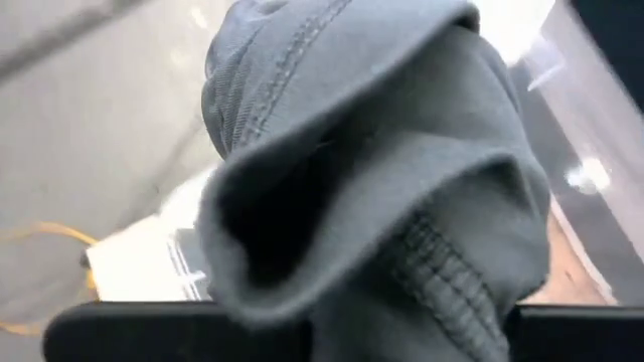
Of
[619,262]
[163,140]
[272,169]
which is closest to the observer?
[272,169]

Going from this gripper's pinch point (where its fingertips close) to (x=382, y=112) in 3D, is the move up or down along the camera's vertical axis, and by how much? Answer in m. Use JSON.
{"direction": "up", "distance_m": 0.033}

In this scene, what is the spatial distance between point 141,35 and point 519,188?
1.596 ft

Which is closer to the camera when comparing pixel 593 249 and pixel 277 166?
pixel 277 166

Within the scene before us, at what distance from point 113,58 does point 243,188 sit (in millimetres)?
475

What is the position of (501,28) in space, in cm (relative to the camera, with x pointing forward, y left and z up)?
(32.3, -17.7, 15.6)

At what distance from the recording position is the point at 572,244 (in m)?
0.29

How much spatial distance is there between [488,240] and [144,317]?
5.7 centimetres

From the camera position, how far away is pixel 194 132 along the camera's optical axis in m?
0.38

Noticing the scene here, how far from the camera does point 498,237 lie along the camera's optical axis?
6.2 cm

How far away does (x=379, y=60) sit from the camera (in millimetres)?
62

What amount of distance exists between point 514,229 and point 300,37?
5.9cm

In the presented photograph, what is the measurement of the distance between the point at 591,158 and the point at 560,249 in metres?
0.09

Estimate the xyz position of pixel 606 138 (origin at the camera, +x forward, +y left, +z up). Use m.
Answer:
(0.294, -0.257, 0.043)

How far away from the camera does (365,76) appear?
0.06 m

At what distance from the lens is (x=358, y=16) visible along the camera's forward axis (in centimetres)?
6.8

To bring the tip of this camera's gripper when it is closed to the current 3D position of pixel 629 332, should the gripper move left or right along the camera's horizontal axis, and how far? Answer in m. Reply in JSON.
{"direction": "right", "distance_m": 0.023}

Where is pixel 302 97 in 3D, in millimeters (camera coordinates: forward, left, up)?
(63, 4, 17)

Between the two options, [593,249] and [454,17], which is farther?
[593,249]

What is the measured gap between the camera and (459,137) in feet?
0.21

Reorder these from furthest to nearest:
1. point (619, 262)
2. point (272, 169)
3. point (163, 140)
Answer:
point (163, 140)
point (619, 262)
point (272, 169)

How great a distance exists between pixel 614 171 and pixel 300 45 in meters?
0.35

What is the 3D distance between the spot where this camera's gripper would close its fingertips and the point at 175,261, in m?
0.30

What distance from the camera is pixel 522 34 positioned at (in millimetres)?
319

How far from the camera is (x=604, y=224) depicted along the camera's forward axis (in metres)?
0.29

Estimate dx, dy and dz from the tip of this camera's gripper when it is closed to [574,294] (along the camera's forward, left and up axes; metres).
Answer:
(0.177, -0.212, -0.078)

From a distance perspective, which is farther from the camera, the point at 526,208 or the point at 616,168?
the point at 616,168
